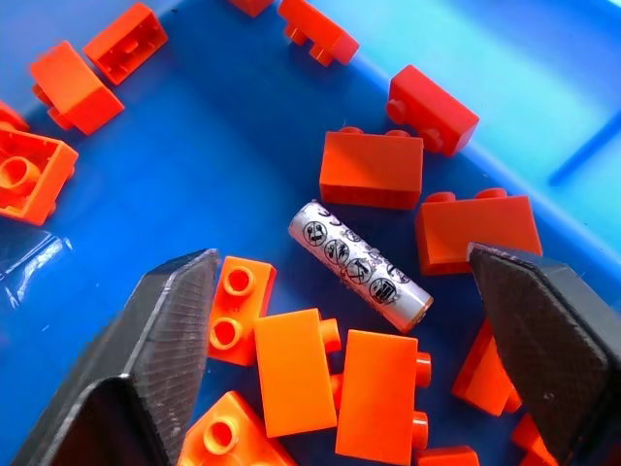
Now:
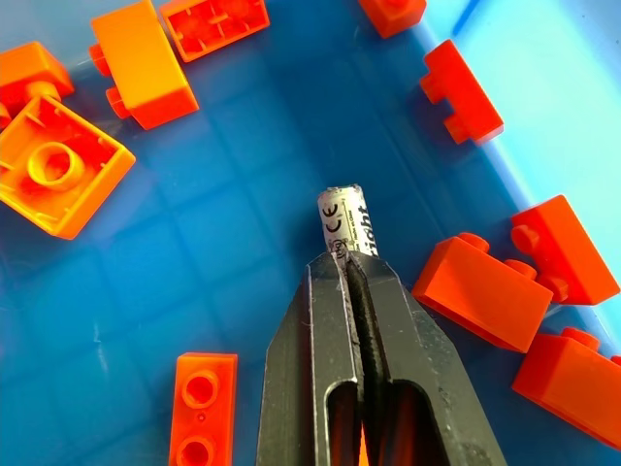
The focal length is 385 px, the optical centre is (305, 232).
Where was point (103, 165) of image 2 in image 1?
[49, 159]
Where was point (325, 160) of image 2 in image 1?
[227, 114]
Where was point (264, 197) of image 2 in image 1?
[184, 155]
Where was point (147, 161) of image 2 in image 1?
[90, 159]
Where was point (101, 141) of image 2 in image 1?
[45, 143]
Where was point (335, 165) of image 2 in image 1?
[235, 115]
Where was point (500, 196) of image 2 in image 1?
[376, 94]
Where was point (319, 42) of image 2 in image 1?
[206, 36]
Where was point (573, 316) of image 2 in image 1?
[468, 165]
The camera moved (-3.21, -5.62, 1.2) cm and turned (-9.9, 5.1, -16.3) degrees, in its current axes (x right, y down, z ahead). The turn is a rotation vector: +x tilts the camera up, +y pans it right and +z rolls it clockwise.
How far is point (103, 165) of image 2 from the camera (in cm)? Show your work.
In image 1: (49, 159)
Lens distortion: small
Corrected for the turn = (49, 159) rotated by (9.9, -5.1, 16.3) degrees = (22, -6)
Parallax in y = -6 − 165 = -171 px
Pixels from centre = -6 − 232 = -238 px
Depth = (focal length × move down − pixels from centre × move ahead) / parallax = (385 × (-5.62) − (-238) × 1.2) / (-171) = (-2163.7 − (-285.6)) / (-171) = -1878.1 / (-171) = 11.0 cm
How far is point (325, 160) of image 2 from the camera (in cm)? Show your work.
In image 1: (227, 114)
Lens distortion: small
Corrected for the turn = (227, 114) rotated by (9.9, -5.1, 16.3) degrees = (234, 9)
Parallax in y = 9 − 160 = -151 px
Pixels from centre = 9 − 232 = -223 px
Depth = (focal length × move down − pixels from centre × move ahead) / parallax = (385 × (-5.62) − (-223) × 1.2) / (-151) = (-2163.7 − (-267.6)) / (-151) = -1896.1 / (-151) = 12.6 cm
